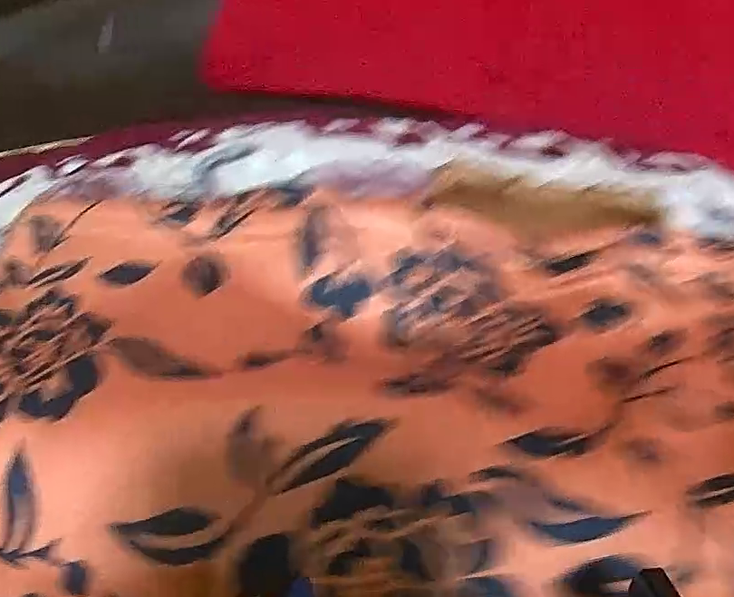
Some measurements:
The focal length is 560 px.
what depth is point (513, 533) at Answer: 13.6 cm.
Now find how far point (438, 376) is from point (312, 442). Answer: 5.0 cm.
What's the camera depth reading for point (121, 514)? Answer: 13.8 cm.
Assess if point (438, 376) is at a larger distance from the camera than point (312, 442). (Y/N) Answer: Y.
Point (310, 526) to point (496, 27), how far? Answer: 45.6 cm.
